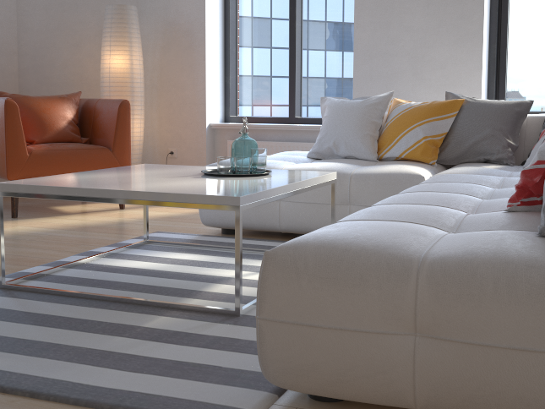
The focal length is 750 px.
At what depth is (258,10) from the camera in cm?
658

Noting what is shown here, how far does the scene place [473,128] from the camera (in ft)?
14.4

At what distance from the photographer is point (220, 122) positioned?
6.63m

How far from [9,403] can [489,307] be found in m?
1.24

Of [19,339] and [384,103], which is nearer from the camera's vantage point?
[19,339]

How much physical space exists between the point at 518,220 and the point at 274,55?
15.2 ft

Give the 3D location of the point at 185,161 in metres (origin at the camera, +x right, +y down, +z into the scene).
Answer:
(-0.75, -0.37, 6.52)

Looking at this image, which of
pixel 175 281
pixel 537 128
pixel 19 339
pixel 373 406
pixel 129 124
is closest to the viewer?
pixel 373 406

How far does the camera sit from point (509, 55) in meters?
5.79

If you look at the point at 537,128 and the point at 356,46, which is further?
the point at 356,46

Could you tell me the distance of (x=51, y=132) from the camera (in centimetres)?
538

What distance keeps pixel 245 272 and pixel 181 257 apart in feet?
1.55

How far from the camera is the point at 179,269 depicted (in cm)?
347

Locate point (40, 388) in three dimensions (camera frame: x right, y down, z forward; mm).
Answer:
(-616, 489, 2060)

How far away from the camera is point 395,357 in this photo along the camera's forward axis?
1.78m

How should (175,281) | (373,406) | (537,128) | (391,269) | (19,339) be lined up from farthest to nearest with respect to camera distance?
1. (537,128)
2. (175,281)
3. (19,339)
4. (373,406)
5. (391,269)

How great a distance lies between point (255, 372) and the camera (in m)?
2.16

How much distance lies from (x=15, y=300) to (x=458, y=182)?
6.25 feet

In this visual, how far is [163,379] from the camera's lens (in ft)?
6.94

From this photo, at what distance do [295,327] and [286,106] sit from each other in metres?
4.86

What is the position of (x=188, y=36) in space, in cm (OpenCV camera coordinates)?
(-72, -142, 636)

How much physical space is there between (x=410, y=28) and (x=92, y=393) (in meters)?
4.31

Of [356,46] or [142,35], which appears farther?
[142,35]
